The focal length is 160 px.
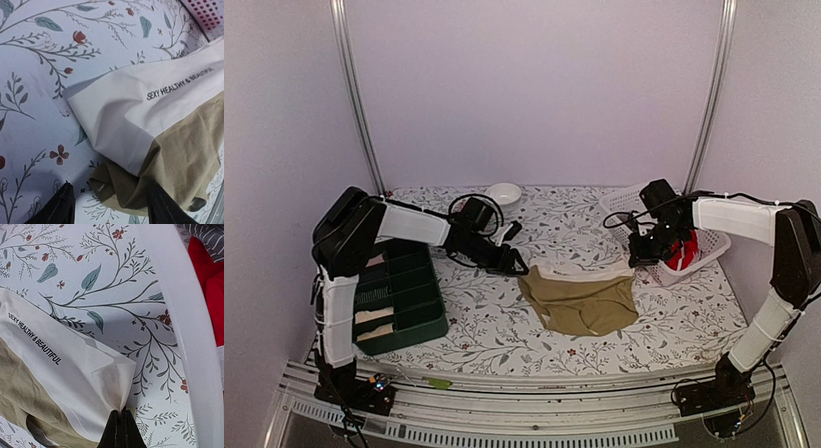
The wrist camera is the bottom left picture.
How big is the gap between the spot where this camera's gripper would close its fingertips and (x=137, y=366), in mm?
73

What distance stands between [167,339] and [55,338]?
119mm

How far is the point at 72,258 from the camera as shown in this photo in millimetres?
167

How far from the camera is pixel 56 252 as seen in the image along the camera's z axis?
0.172m

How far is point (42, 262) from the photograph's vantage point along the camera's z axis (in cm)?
17.8

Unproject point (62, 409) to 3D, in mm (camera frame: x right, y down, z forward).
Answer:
(-56, 82, 161)

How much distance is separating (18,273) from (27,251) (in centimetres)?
3.3

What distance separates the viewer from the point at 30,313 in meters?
0.187

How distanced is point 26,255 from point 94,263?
11.0 centimetres

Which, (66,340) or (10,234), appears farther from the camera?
(10,234)

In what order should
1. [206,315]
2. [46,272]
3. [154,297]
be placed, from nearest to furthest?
[206,315]
[154,297]
[46,272]

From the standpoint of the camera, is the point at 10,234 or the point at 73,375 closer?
the point at 73,375

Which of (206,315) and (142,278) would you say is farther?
(142,278)

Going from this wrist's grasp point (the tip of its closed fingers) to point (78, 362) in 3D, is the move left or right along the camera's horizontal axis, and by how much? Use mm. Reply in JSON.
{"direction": "left", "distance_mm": 40}

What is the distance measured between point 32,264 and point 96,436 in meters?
0.228

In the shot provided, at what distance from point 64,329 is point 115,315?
61 millimetres

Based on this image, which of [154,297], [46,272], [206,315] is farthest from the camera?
[46,272]

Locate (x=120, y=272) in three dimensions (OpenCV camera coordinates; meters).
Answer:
(0.008, -0.066, 0.155)

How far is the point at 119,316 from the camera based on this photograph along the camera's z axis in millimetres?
161

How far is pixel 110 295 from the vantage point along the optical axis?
16.0cm

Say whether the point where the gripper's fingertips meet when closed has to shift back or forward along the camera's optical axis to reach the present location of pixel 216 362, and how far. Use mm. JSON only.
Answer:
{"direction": "back", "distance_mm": 22}

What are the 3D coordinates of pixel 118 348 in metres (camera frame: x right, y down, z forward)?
(0.007, 0.013, 0.164)

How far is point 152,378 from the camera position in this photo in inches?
6.24

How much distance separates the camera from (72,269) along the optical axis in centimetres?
16.9

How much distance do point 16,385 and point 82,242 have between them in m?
0.196

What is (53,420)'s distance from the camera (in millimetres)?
168

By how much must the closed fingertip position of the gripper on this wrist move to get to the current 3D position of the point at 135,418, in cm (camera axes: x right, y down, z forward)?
(2.1, 4.5, 7.5)
